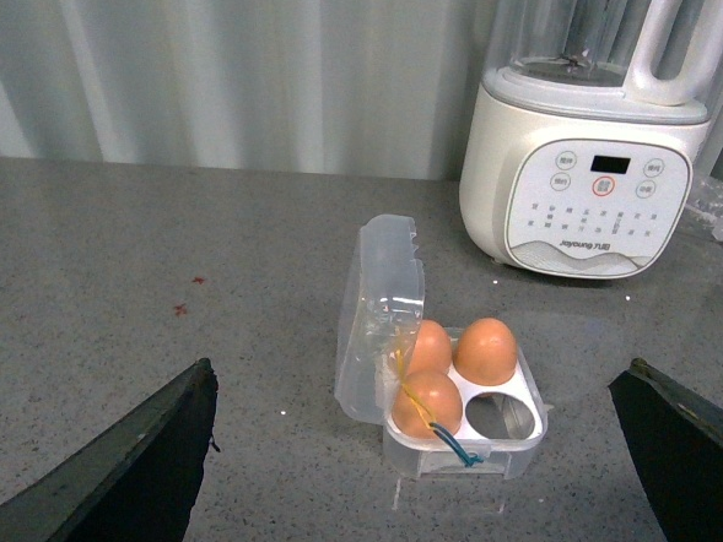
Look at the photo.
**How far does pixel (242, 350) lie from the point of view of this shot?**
~38.5cm

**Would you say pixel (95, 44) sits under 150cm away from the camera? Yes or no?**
yes

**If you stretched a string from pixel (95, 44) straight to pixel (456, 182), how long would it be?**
~51.7cm

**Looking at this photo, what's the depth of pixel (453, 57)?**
~62.3cm

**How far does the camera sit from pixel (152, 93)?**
~66.8cm

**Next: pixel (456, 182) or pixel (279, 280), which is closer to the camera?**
pixel (279, 280)

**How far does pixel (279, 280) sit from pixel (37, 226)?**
~30.3cm

